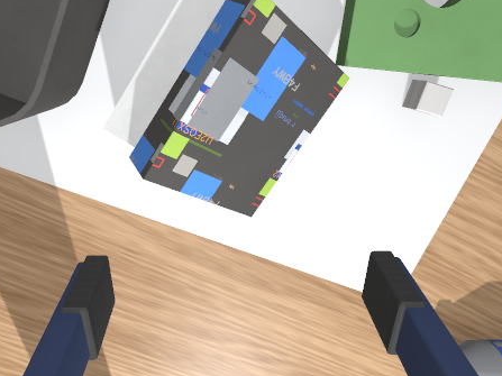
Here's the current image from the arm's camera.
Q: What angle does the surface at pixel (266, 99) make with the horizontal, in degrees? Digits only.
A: 30
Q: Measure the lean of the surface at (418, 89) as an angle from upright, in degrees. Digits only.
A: 1
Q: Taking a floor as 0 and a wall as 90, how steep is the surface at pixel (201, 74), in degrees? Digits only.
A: 59
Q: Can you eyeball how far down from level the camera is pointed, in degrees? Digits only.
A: 69
